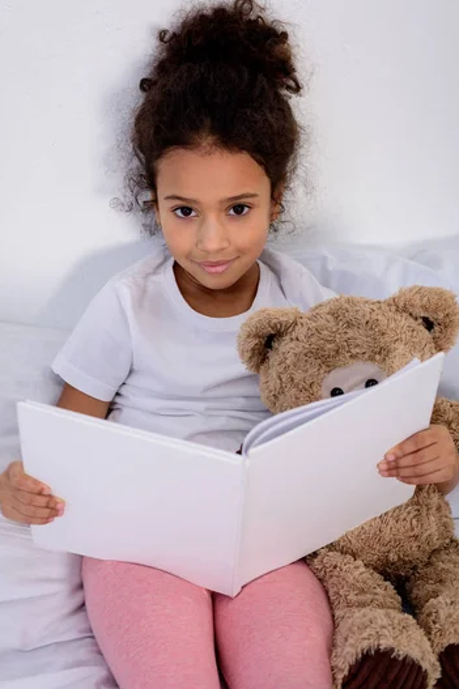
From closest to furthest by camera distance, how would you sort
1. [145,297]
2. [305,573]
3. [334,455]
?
[334,455] → [305,573] → [145,297]

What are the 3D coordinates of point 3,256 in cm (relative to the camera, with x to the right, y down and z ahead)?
(-36, -14, 137)

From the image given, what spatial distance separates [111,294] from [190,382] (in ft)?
0.54

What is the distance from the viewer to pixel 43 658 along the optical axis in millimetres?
966

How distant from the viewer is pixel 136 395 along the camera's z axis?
3.95ft

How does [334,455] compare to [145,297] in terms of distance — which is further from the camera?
[145,297]

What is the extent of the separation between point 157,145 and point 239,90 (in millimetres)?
129

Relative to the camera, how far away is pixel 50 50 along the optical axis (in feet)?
4.13

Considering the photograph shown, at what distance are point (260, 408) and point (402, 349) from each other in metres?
0.29

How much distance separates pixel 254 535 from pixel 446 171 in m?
0.81

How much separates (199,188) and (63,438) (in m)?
0.38

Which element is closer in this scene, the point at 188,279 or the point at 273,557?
the point at 273,557

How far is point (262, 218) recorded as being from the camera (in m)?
1.13

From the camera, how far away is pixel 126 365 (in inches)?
46.8

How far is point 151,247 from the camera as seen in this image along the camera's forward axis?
4.50ft

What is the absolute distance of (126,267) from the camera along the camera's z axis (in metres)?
1.38

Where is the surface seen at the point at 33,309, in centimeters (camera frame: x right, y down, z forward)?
(-32, -6, 140)

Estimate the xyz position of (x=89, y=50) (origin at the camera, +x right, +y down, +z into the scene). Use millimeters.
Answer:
(-204, -429, 1263)

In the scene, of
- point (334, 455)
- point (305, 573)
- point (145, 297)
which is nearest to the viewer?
point (334, 455)

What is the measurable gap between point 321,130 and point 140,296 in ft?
1.37

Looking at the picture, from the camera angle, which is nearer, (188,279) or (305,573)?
(305,573)

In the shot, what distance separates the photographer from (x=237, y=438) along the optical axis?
1183 millimetres

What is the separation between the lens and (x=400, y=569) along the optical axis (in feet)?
3.40
